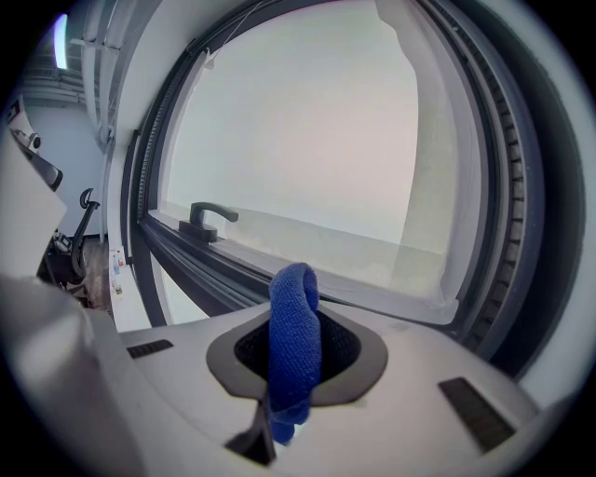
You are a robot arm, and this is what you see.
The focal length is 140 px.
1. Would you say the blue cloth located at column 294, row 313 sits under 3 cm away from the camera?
no
